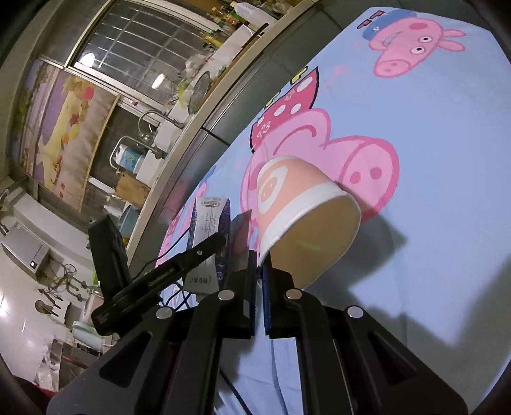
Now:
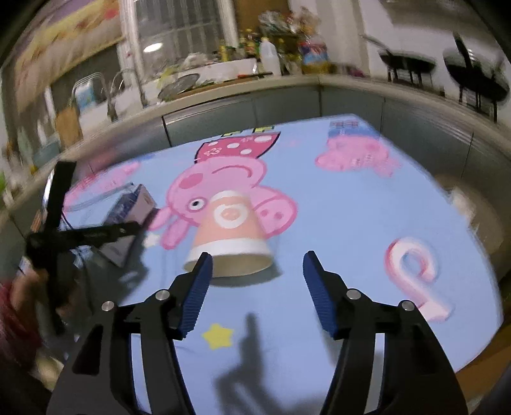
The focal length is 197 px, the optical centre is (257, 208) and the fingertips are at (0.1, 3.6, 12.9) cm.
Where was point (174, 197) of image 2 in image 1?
[248, 204]
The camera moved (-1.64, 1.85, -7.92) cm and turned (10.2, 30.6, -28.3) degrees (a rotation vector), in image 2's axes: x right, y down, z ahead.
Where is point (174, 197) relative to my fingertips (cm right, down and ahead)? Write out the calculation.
Same point in image 1: (248, 204)
Lens distortion: too large to triangulate
Depth by eye: about 31.7 cm
Right of the camera: about -14.1 cm
Down from the camera: about -2.0 cm
From the fingertips = (right, down, depth) - fingertips = (-14.1, -2.0, 31.7) - (0.1, 3.6, 12.9) = (-14.2, -5.6, 18.8) cm
Between the fingers? no
